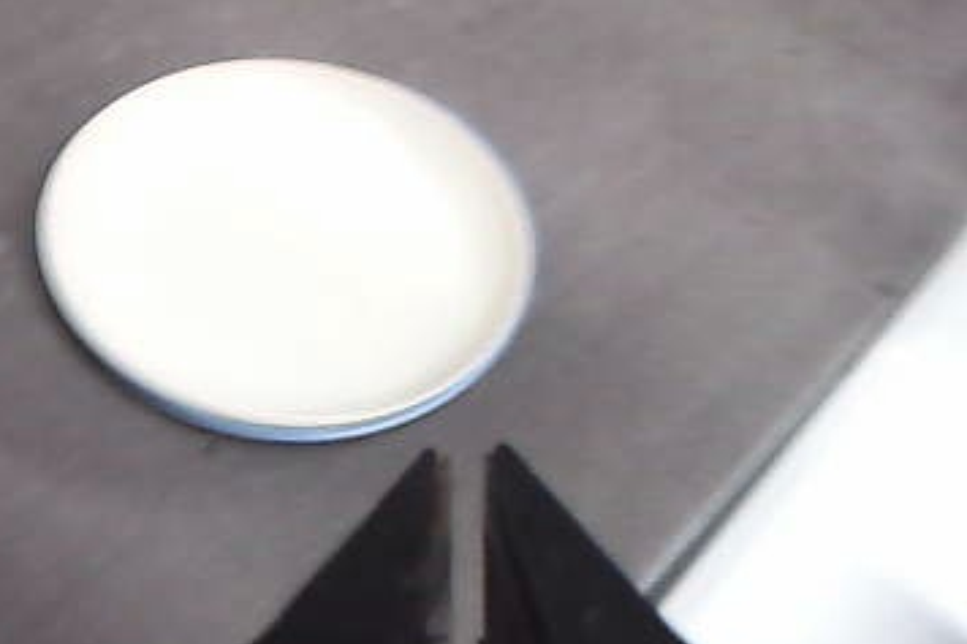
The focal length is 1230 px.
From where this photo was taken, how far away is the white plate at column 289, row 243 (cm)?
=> 54 centimetres.
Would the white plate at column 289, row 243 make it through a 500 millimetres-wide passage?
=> Yes.
